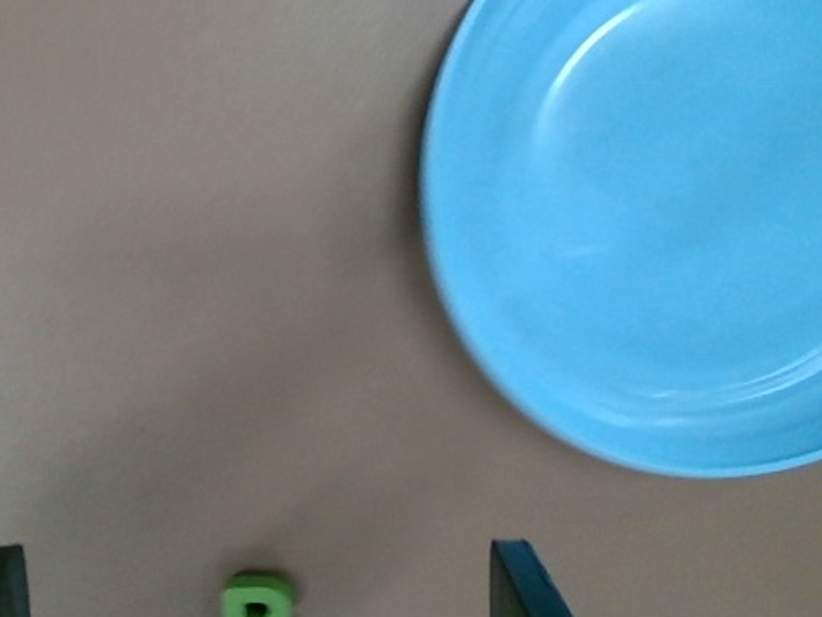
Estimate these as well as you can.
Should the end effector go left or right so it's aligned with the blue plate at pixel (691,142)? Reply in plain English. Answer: Right, judging by the image.
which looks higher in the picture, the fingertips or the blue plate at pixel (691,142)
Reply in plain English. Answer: The blue plate at pixel (691,142) is higher in the picture.
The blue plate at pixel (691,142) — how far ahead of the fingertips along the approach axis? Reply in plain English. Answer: Approximately 0.102m.
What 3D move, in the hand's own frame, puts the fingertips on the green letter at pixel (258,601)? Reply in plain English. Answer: 0.007m to the left, 0.075m down and 0.114m forward to get there.
